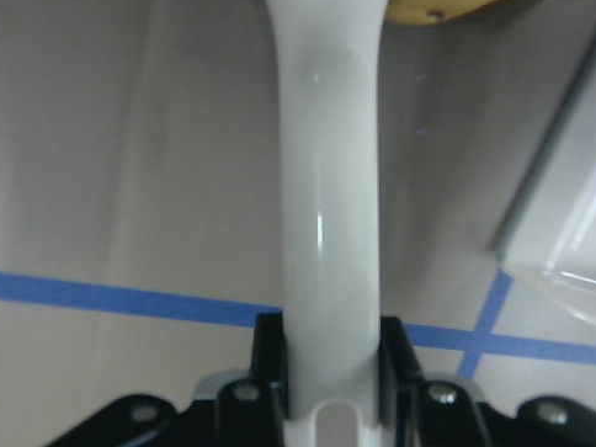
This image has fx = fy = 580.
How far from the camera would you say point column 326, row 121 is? Relative to the camera, point column 326, row 121 sits at a depth of 134 mm.
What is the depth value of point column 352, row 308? As far as I can tell, point column 352, row 308 is 139 mm from the camera.
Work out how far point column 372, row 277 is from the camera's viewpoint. The estimated depth of point column 372, row 277 from the camera is 142 mm.
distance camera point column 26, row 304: Point column 26, row 304 has a depth from the camera of 192 mm.
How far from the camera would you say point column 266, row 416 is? From where the picture was taken, point column 266, row 416 is about 107 mm away.
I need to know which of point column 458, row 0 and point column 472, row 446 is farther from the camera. Comparing point column 458, row 0 with point column 472, row 446, the object at greater depth is point column 458, row 0.
